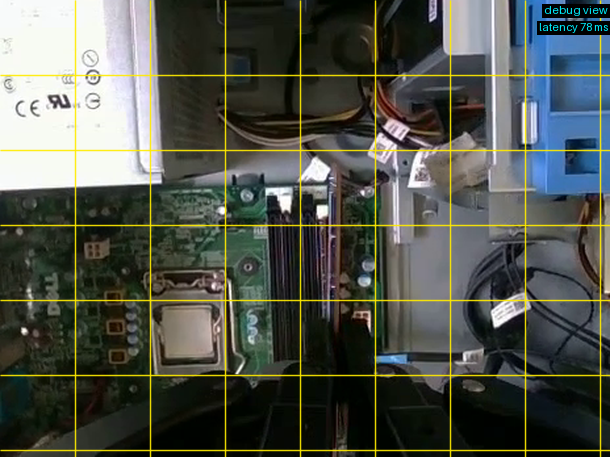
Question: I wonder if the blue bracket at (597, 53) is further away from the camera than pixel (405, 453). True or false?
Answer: true

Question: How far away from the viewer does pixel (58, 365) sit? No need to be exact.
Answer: 325 mm

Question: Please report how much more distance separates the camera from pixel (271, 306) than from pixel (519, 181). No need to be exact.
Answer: 147 mm

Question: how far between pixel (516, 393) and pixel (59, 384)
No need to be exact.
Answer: 299 mm

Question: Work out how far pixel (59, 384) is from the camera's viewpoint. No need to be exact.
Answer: 327 mm

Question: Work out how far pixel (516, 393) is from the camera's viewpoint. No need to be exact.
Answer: 112 mm

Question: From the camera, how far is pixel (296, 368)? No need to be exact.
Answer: 125 mm

